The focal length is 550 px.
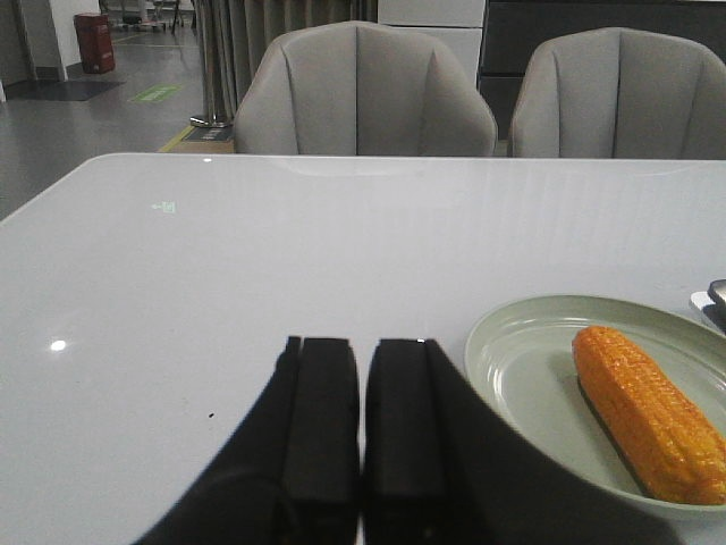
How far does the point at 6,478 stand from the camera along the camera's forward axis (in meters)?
0.31

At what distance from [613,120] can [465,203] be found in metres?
0.62

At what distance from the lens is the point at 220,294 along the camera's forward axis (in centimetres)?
49.2

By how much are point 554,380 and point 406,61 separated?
33.03 inches

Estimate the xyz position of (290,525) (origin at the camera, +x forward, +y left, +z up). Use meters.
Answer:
(0.072, 0.009, -0.036)

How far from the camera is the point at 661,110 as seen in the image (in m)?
1.11

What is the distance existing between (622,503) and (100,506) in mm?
306

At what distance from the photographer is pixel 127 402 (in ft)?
1.21

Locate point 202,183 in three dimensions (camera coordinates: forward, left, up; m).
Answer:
(0.737, 0.214, 0.084)

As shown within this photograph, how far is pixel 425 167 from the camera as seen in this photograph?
0.83 meters

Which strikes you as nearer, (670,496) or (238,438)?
(238,438)

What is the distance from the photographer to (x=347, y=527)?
0.07 metres

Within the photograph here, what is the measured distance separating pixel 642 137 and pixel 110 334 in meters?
1.07

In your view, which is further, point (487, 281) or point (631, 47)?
point (631, 47)

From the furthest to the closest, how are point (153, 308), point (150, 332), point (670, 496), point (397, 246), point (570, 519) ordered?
point (397, 246) > point (153, 308) > point (150, 332) > point (670, 496) > point (570, 519)

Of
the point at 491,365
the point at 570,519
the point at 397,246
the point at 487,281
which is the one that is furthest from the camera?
the point at 397,246

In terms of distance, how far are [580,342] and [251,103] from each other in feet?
2.58

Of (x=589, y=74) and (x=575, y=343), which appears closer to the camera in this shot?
(x=575, y=343)

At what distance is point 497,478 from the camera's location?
0.230ft

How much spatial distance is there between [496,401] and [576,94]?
3.024 feet

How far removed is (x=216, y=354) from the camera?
41.4cm

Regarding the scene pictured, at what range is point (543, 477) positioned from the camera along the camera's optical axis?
7.1 cm

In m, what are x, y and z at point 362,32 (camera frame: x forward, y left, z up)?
(1.103, 0.003, 0.424)
